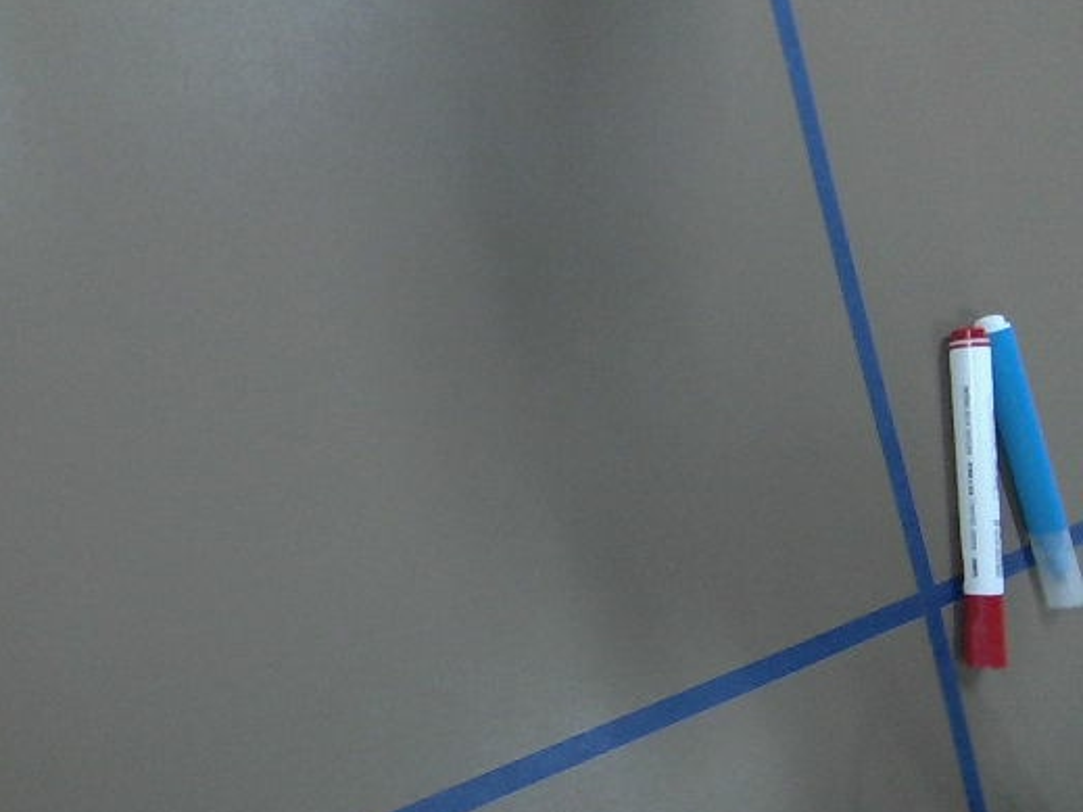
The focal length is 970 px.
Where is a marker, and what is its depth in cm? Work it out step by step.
Location: (1015, 412)
Endpoints: (988, 316), (1069, 605)
Apparent span = sqrt((1069 - 988)^2 + (605 - 316)^2) = 300 px
Actual span ≈ 13.2 cm
Depth = focal length * actual span / apparent span = 970 * 13.2 / 300 = 42.7 cm
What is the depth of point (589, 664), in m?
0.344
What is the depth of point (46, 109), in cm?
28.4
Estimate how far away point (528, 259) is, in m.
0.342
